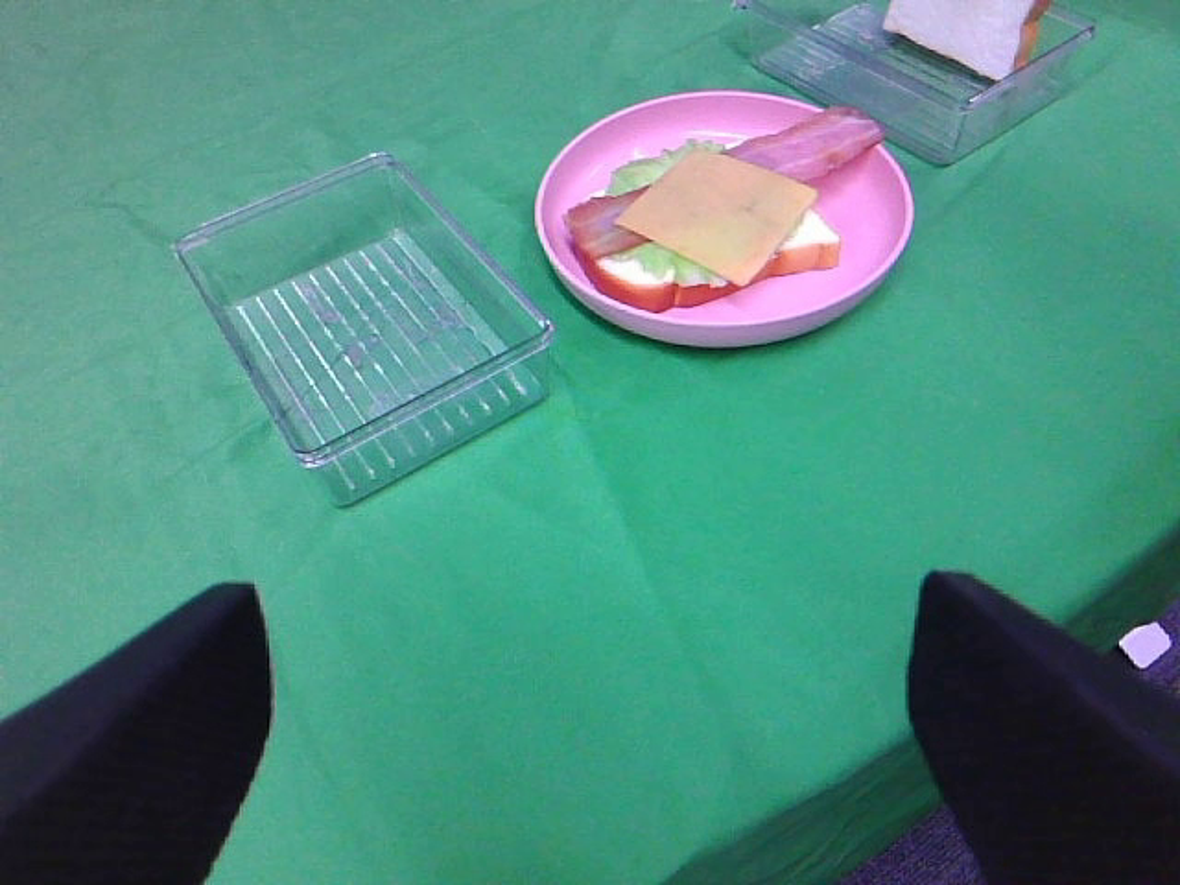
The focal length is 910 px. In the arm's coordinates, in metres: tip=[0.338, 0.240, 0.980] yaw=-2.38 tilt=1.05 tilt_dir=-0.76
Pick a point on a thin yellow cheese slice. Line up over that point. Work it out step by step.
Thin yellow cheese slice: pixel (719, 211)
Spot straight below the gripper: below the image
Offset right in the image ≈ 0.061 m
Offset up in the image ≈ 0.355 m
Image right, in the arm's axes = (cos(yaw), sin(yaw)) = (cos(-2.38), sin(-2.38)) = (-0.724, -0.690)
Image up, in the arm's axes = (-sin(yaw), cos(yaw)) = (0.690, -0.724)
Move = offset right · image right + offset up · image up = 0.061 · (-0.724, -0.690) + 0.355 · (0.690, -0.724) = (0.201, -0.299) m
Target = tip + move = (0.338, 0.240) + (0.201, -0.299) = (0.539, -0.059) m
Distance to move = √(0.201² + (-0.299)²) = 0.360 m
Lined up before moving (within 0.02 m)? 0.360 ≥ 0.02, so no
